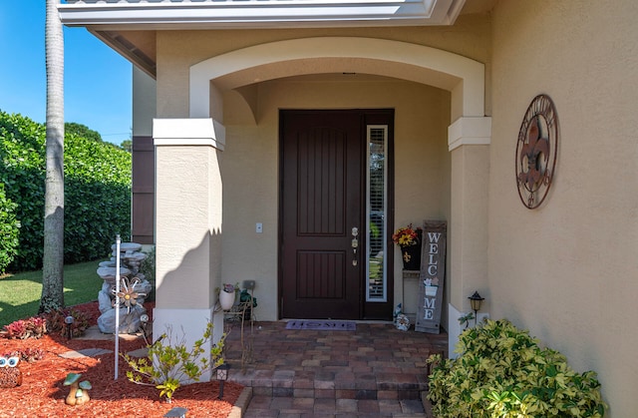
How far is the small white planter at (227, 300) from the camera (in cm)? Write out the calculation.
Edge pixels: (223, 290), (223, 310)
True size ≈ 18.4 cm
Apparent size = 310 − 290 = 20 px
Focal length ≈ 430 px
Depth = focal length × true size ÷ apparent size = 430 × 18.4 ÷ 20 = 395.6 cm
